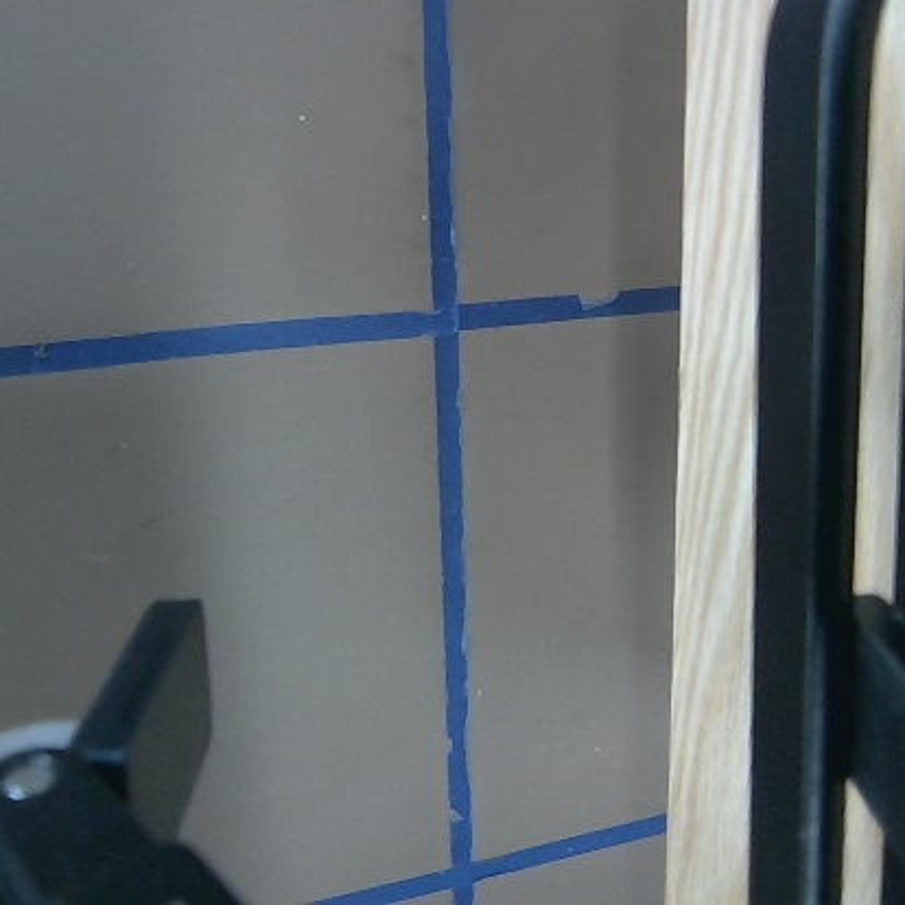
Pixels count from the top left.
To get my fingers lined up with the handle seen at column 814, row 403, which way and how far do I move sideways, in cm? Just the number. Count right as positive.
3.5
